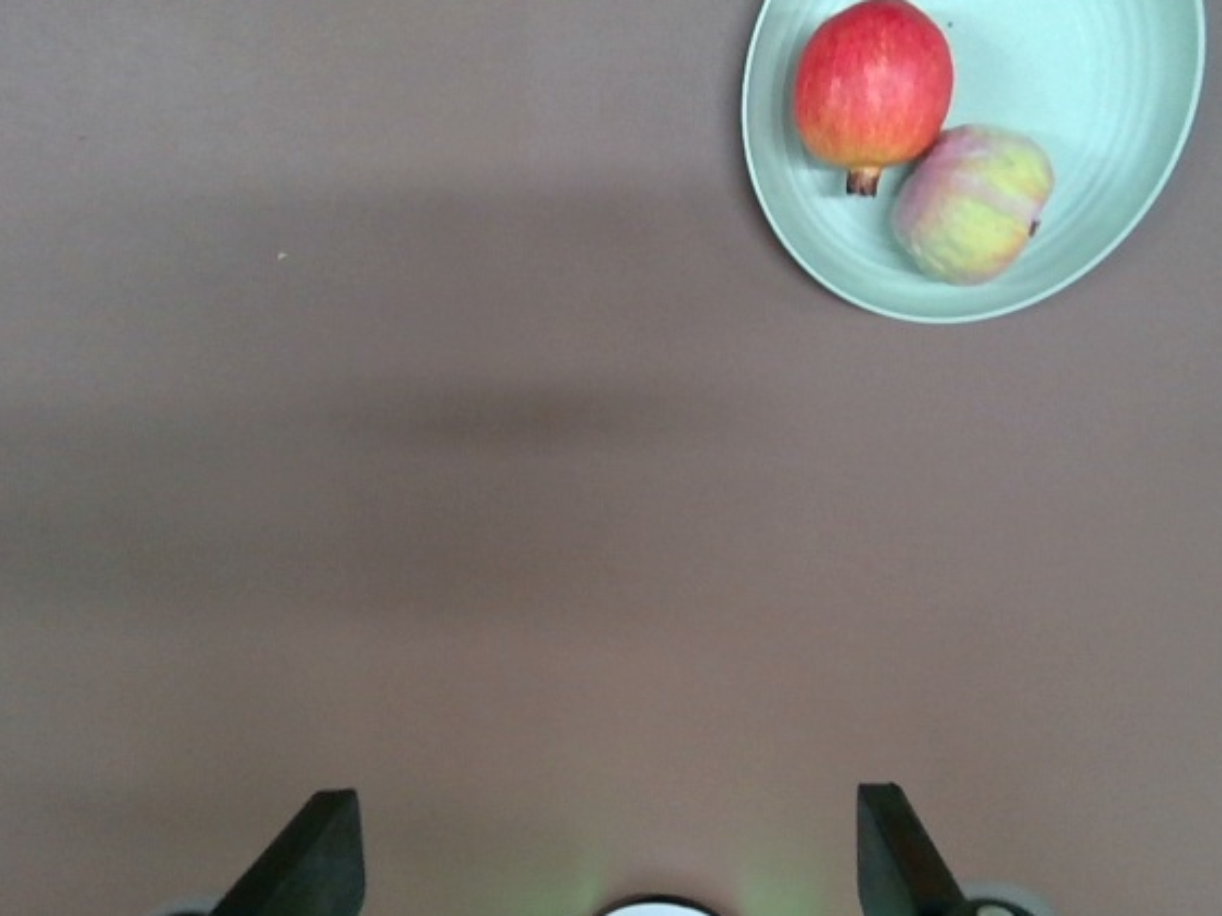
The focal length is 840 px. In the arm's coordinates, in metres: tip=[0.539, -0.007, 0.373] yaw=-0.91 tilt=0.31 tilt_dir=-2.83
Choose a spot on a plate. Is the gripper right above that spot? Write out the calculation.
Plate: pixel (1082, 61)
Spot straight below the gripper: (705, 346)
Gap right in the picture ≈ 0.193 m
Gap up in the picture ≈ 0.150 m
Picture right, in the arm's axes = (cos(yaw), sin(yaw)) = (cos(-0.91), sin(-0.91)) = (0.614, -0.790)
Picture up, in the arm's axes = (-sin(yaw), cos(yaw)) = (0.790, 0.614)
Move = gap right · picture right + gap up · picture up = 0.193 · (0.614, -0.790) + 0.150 · (0.790, 0.614) = (0.237, -0.060) m
Goal = tip + move = (0.539, -0.007) + (0.237, -0.060) = (0.776, -0.067) m
Length of the move = √(0.237² + (-0.060)²) = 0.244 m
Lined up (within 0.02 m)? 0.244 ≥ 0.02, so no
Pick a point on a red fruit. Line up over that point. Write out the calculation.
Red fruit: pixel (873, 77)
Spot straight below the gripper: (705, 346)
Gap right in the picture ≈ 0.079 m
Gap up in the picture ≈ 0.141 m
Picture right, in the arm's axes = (cos(yaw), sin(yaw)) = (cos(-0.91), sin(-0.91)) = (0.614, -0.790)
Picture up, in the arm's axes = (-sin(yaw), cos(yaw)) = (0.790, 0.614)
Move = gap right · picture right + gap up · picture up = 0.079 · (0.614, -0.790) + 0.141 · (0.790, 0.614) = (0.160, 0.024) m
Goal = tip + move = (0.539, -0.007) + (0.160, 0.024) = (0.699, 0.017) m
Length of the move = √(0.160² + 0.024²) = 0.162 m
Already lined up (within 0.02 m)? 0.162 ≥ 0.02, so no
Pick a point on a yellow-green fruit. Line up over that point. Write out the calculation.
Yellow-green fruit: pixel (966, 213)
Spot straight below the gripper: (705, 346)
Gap right in the picture ≈ 0.128 m
Gap up in the picture ≈ 0.082 m
Picture right, in the arm's axes = (cos(yaw), sin(yaw)) = (cos(-0.91), sin(-0.91)) = (0.614, -0.790)
Picture up, in the arm's axes = (-sin(yaw), cos(yaw)) = (0.790, 0.614)
Move = gap right · picture right + gap up · picture up = 0.128 · (0.614, -0.790) + 0.082 · (0.790, 0.614) = (0.143, -0.051) m
Goal = tip + move = (0.539, -0.007) + (0.143, -0.051) = (0.682, -0.058) m
Length of the move = √(0.143² + (-0.051)²) = 0.152 m
Already lined up (within 0.02 m)? 0.152 ≥ 0.02, so no
